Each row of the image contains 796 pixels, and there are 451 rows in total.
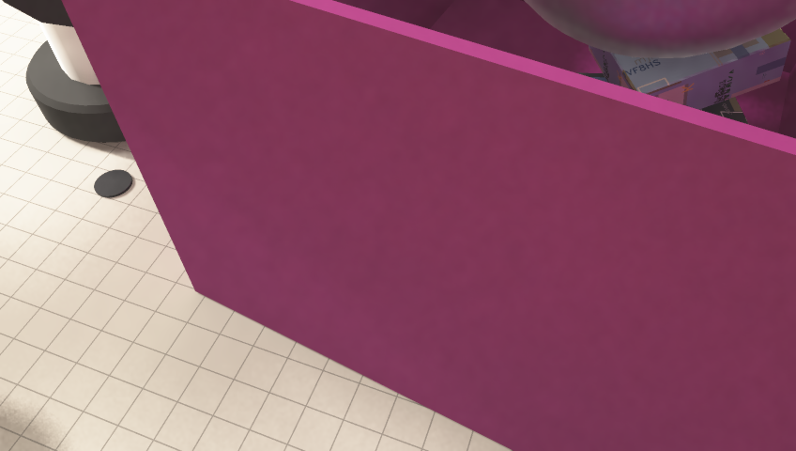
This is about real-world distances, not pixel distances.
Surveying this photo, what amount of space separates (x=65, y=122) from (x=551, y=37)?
395 millimetres

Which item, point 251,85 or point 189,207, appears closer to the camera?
point 251,85

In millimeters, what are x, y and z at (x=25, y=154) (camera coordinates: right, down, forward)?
(-271, -52, 445)

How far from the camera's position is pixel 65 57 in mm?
428

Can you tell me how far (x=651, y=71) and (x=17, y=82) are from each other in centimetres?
47.9

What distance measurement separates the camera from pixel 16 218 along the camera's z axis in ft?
1.333

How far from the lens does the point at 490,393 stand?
0.908 ft

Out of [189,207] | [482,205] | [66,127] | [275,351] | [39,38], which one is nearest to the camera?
[482,205]

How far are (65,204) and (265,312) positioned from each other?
0.181m

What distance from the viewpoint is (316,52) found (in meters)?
0.178

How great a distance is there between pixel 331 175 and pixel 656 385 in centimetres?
13.5

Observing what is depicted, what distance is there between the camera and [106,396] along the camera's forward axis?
0.328 meters

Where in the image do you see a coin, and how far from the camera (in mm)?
[113,183], 424 mm

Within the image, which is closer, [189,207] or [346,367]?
[189,207]

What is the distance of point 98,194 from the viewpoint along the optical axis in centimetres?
41.9

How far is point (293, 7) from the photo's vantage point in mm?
170

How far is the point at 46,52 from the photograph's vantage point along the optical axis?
465 millimetres

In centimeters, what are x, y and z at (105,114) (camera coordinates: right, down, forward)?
(-20.5, -7.8, 42.8)
